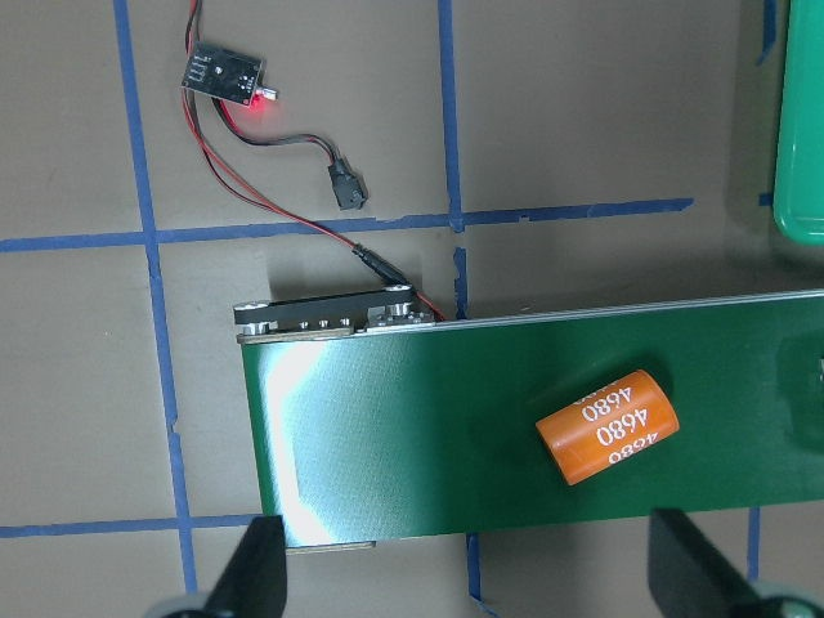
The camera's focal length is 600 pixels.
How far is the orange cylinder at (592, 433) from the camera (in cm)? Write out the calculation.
True span ≈ 8.5 cm
Endpoints: (552, 455), (664, 396)
Apparent span = sqrt((664 - 552)^2 + (455 - 396)^2) = 127 px
Distance = focal length * true span / apparent span = 600 * 8.5 / 127 = 40.2 cm
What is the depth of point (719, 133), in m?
0.461
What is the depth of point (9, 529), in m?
0.504
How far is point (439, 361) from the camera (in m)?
0.411
